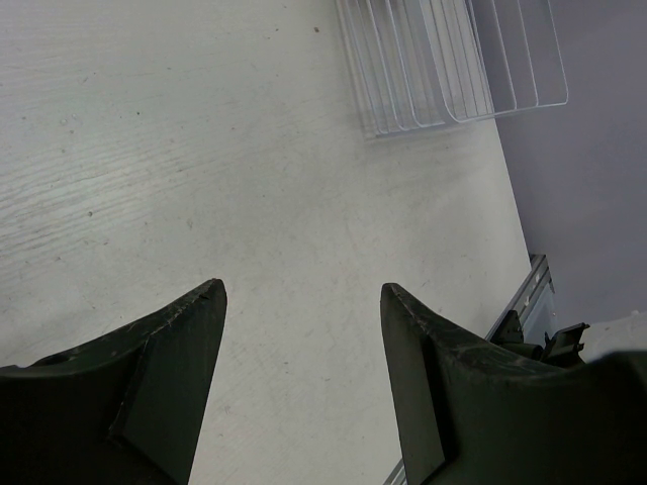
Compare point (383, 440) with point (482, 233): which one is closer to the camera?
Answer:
point (383, 440)
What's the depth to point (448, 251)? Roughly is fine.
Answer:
about 56 cm
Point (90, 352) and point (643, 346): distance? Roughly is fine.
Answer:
about 57 cm
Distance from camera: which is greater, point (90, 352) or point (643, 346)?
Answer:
point (643, 346)
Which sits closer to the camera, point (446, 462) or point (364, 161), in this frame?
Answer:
point (446, 462)
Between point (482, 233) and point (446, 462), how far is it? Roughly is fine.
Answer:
about 62 cm
